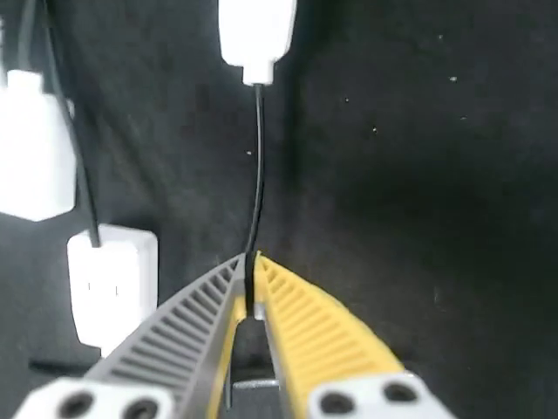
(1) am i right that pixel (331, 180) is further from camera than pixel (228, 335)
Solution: Yes.
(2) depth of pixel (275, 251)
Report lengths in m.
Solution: 0.162
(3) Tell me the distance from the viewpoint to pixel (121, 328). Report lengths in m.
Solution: 0.161
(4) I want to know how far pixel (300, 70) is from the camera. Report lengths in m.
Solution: 0.148
